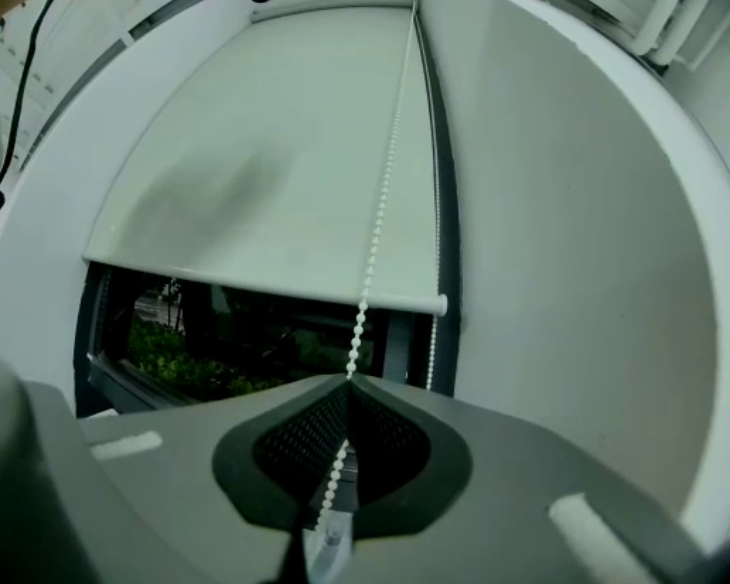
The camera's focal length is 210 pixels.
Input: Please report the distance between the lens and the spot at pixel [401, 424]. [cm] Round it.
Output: Roughly 7 cm.
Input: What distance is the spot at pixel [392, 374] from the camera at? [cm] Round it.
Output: It's 27 cm away.
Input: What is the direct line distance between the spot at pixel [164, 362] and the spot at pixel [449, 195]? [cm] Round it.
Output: Roughly 101 cm.
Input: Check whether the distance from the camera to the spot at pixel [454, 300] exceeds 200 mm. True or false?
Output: True
